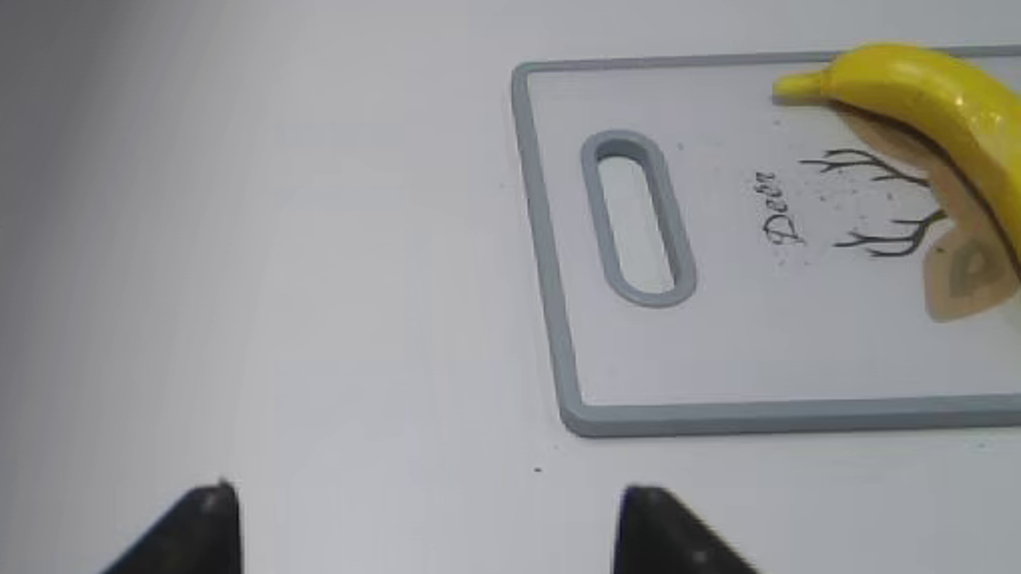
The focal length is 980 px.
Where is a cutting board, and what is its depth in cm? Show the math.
Pixel: (757, 265)
Edges: (537, 251), (998, 235)
Span in the image = √((998 − 537)² + (251 − 235)²) = 461 px
Actual span ≈ 20.5 cm
Distance = focal length × actual span ÷ span in the image = 980 × 20.5 ÷ 461 = 43.6 cm
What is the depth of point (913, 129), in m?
0.489
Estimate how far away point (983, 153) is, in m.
0.445
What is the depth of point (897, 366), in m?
0.403
